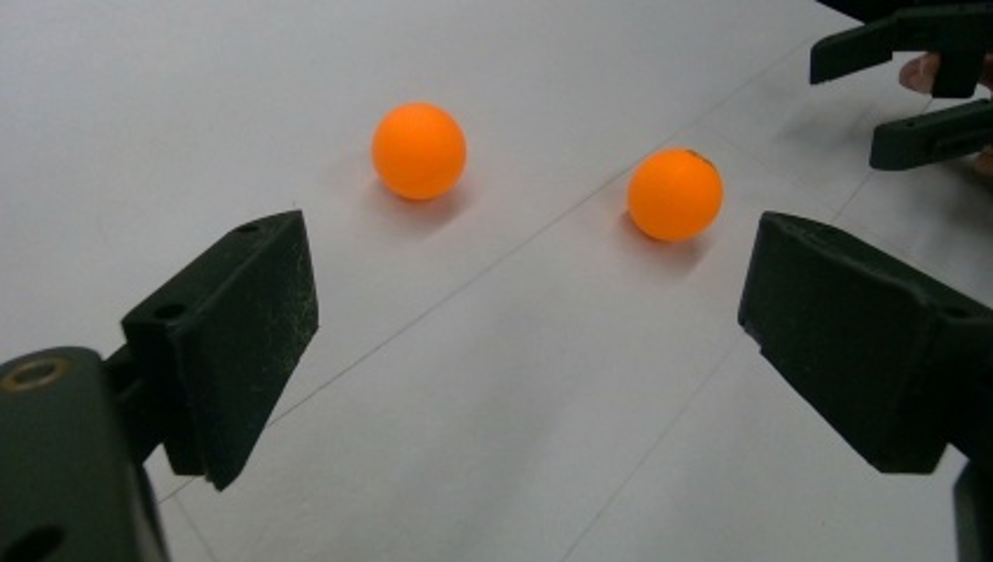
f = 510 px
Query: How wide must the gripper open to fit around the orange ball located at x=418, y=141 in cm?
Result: 3.7 cm.
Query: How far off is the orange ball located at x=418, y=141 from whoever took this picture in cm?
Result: 20.1 cm.
